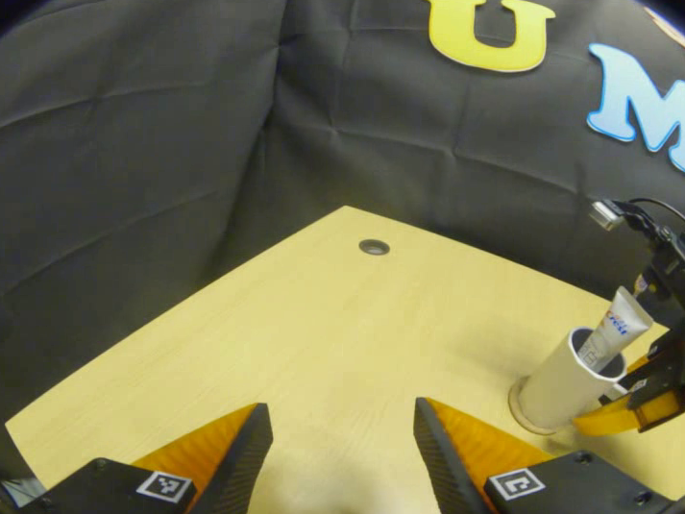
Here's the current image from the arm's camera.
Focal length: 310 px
**Please tell me the depth of the round coaster located at x=518, y=410 as seen from the camera. Measure in mm. No need to be exact. Use a full sentence.**
The scene depth at the round coaster located at x=518, y=410 is 276 millimetres.

**Please tell me the depth of the wooden desk located at x=323, y=338 as seen from the camera. Measure in mm. No need to be exact. Use a full sentence.**
The scene depth at the wooden desk located at x=323, y=338 is 371 millimetres.

**Please tell me the depth of the white cup located at x=555, y=390 as seen from the camera. Measure in mm. No need to be exact. Use a full sentence.**
The scene depth at the white cup located at x=555, y=390 is 233 millimetres.

